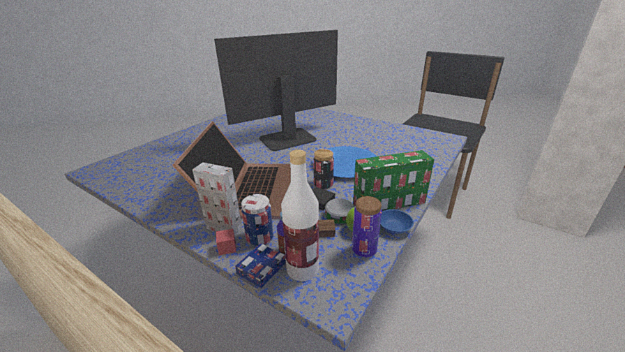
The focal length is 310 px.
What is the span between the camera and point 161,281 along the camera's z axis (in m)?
1.467

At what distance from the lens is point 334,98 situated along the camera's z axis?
4.606 feet

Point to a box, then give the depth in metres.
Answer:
[260,265], 0.704 metres

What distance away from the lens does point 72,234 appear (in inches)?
69.63

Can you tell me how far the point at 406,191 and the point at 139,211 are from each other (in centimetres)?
79.8

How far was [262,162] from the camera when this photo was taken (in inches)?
47.20

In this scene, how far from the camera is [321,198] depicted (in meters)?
0.940

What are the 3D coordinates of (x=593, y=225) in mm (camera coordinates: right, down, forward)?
(1595, 283, 1761)

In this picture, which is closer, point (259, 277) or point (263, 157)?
point (259, 277)

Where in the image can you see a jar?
(323, 168)

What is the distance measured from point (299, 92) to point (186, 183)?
0.584 metres

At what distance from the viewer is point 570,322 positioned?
4.110ft

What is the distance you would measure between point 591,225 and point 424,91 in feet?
4.003

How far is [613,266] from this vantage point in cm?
150.2

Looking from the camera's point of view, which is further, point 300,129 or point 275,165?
point 300,129

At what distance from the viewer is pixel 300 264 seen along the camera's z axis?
2.206 ft

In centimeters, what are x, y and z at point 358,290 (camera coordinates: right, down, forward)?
(10.1, 24.8, 67.5)

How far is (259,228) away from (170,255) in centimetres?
107.8

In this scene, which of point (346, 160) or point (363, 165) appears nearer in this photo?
point (363, 165)
